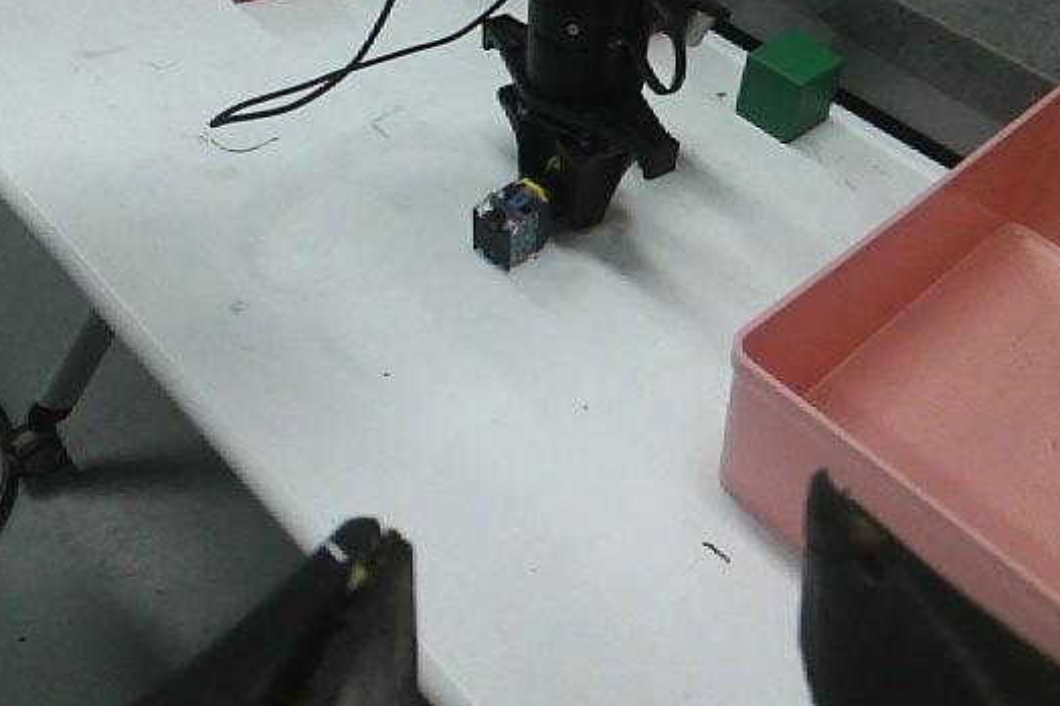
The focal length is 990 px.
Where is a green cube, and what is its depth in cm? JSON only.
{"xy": [793, 71], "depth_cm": 66.0}
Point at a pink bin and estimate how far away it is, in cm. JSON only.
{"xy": [1008, 373], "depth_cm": 55.8}
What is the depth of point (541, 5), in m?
0.52
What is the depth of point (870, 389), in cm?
54.2
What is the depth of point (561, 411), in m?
0.52
